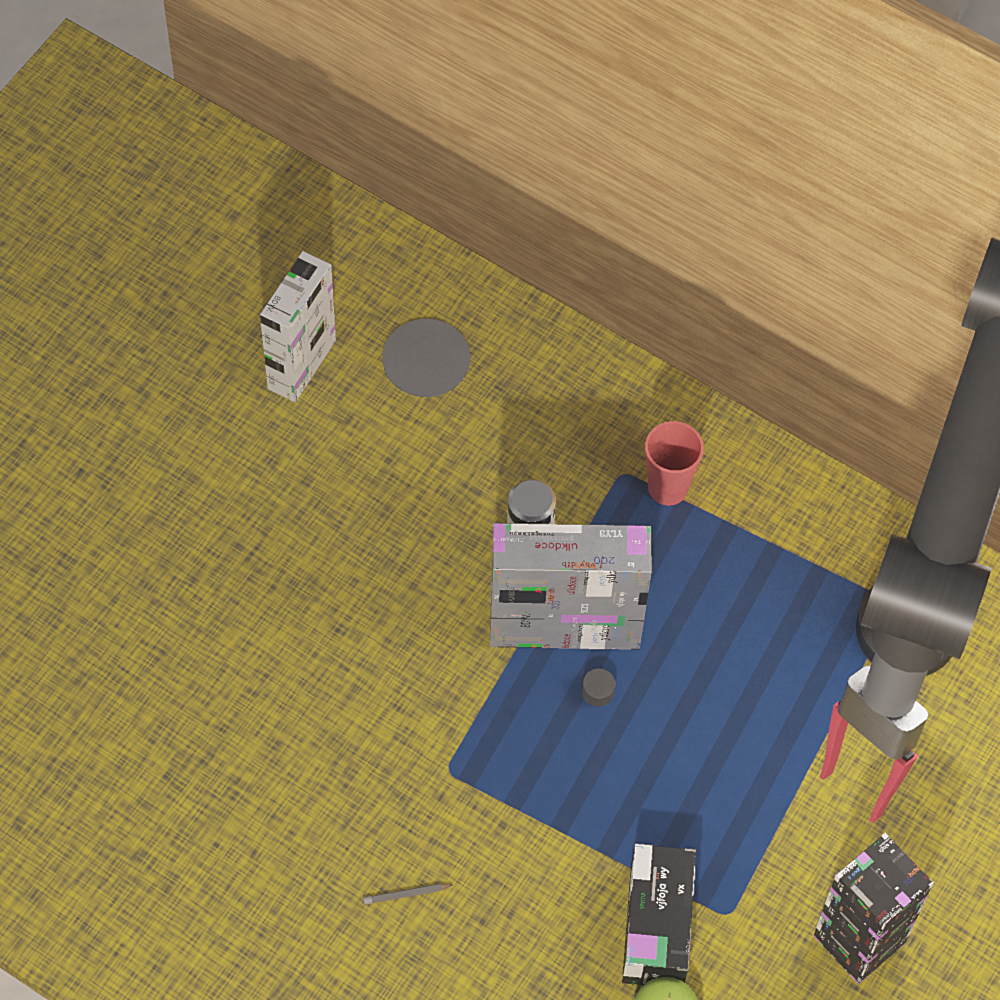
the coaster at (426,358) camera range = 3.45 m
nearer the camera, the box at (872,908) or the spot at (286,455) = the box at (872,908)
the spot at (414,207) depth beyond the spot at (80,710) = 0.72 m
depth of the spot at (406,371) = 3.44 m
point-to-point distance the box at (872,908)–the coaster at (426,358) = 0.90 m
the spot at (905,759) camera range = 2.82 m
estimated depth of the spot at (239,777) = 3.21 m
